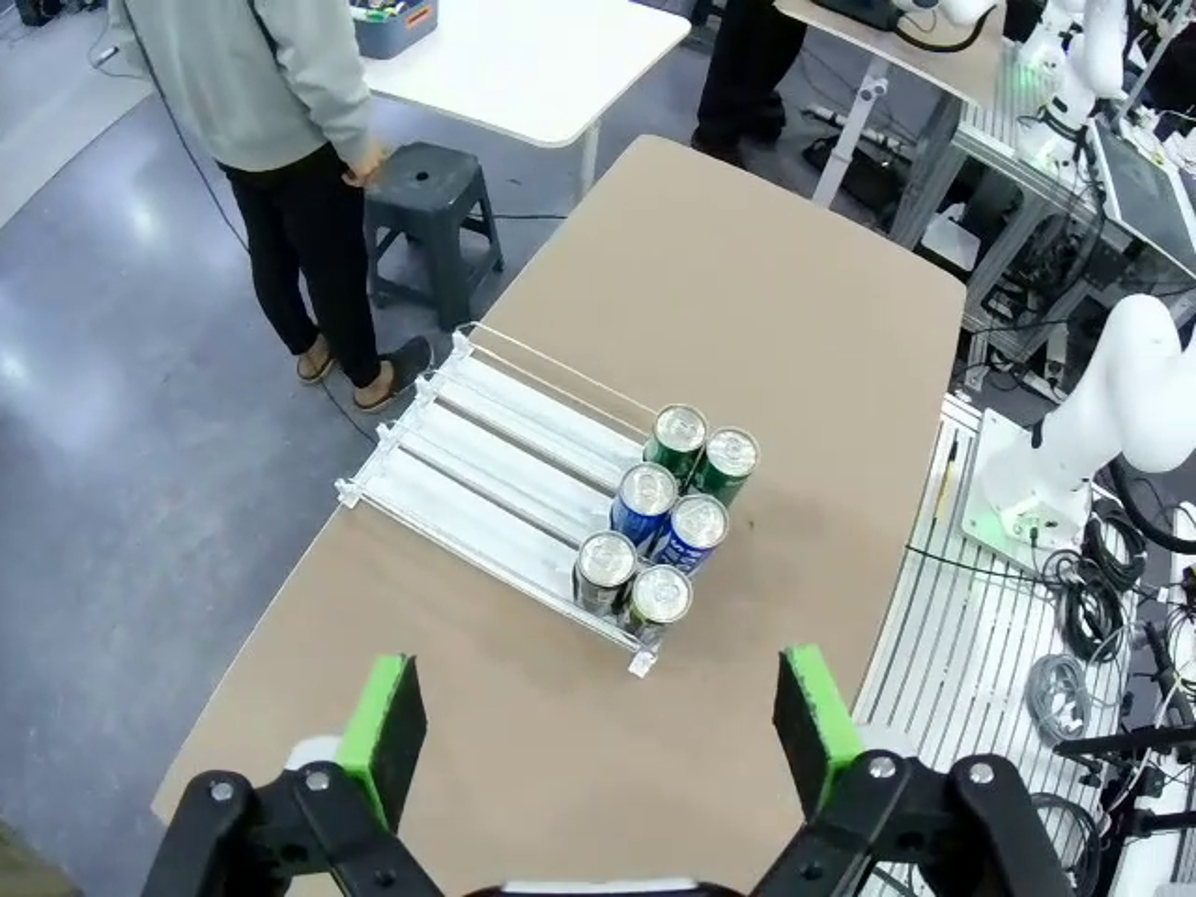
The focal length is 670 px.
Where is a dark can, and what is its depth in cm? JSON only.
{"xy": [699, 522], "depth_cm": 58.6}
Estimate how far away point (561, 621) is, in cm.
67.8
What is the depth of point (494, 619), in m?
0.671
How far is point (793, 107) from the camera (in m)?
2.647
